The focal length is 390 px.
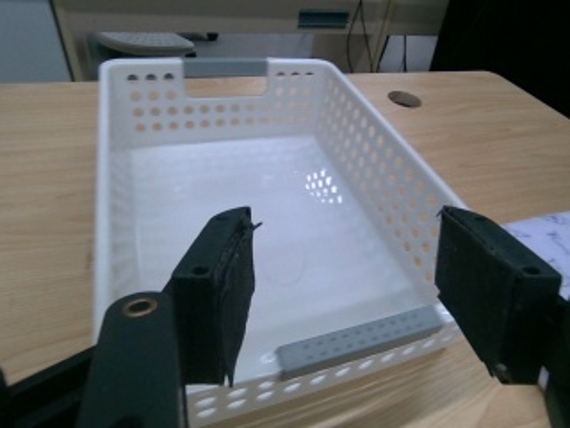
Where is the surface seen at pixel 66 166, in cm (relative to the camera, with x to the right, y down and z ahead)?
(-19.3, -4.2, 35.2)

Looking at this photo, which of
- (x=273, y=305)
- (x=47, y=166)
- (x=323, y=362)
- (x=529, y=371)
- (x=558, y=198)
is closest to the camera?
(x=529, y=371)

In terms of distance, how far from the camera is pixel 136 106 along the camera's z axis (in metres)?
0.352

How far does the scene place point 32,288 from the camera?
259mm

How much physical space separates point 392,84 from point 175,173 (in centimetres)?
37.3

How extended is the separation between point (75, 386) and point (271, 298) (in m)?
0.208

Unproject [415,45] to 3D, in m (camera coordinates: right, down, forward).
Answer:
(0.601, -0.772, 1.736)

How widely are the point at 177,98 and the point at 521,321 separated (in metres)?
0.348

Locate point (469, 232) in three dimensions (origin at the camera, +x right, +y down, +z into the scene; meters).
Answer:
(0.042, 0.004, 0.086)

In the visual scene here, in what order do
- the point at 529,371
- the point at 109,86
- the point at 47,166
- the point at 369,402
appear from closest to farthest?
the point at 529,371, the point at 369,402, the point at 109,86, the point at 47,166

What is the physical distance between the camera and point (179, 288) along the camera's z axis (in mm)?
72

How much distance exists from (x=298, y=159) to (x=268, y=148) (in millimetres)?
34

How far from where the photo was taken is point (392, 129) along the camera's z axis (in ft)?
0.988

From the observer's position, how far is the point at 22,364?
222mm

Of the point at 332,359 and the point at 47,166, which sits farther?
the point at 47,166

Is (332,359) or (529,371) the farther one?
(332,359)

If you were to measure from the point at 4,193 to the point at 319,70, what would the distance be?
0.296 metres

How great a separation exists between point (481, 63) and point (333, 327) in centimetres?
136.9

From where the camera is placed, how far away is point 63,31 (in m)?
1.200

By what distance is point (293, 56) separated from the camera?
206.8 centimetres

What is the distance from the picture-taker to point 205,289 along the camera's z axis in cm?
7.1

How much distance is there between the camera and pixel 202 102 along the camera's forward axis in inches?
14.62

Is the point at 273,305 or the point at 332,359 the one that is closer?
the point at 332,359
